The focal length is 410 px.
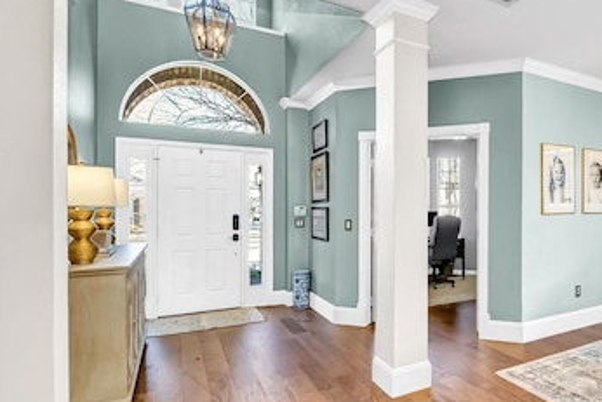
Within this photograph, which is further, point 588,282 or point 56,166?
point 588,282

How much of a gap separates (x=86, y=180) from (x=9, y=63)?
0.85 m

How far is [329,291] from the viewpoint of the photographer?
4.49 meters

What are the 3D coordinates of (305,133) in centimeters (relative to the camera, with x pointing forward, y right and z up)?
(531, 14, 85)

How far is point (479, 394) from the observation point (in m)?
2.45

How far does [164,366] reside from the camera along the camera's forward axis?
343 centimetres

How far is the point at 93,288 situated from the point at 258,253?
278 centimetres

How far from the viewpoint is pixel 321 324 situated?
14.0 feet

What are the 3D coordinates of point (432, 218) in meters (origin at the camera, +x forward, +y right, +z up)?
(6.88, 2.37, -0.31)

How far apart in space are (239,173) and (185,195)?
632 millimetres

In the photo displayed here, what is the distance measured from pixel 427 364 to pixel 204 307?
3074 millimetres

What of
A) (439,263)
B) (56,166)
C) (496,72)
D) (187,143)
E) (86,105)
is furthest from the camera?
(439,263)

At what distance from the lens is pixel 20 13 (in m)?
1.98

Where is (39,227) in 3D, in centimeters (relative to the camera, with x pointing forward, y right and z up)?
(197, -100, -11)

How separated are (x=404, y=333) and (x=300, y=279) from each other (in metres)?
2.54

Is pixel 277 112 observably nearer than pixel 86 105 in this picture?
No

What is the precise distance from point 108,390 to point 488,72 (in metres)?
3.68

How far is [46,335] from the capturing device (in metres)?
1.98

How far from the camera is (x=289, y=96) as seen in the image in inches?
205

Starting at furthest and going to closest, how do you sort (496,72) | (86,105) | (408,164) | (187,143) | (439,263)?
(439,263) → (187,143) → (86,105) → (496,72) → (408,164)

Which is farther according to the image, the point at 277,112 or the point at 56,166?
the point at 277,112

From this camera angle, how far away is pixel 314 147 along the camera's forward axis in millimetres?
5144

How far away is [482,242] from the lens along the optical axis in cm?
354
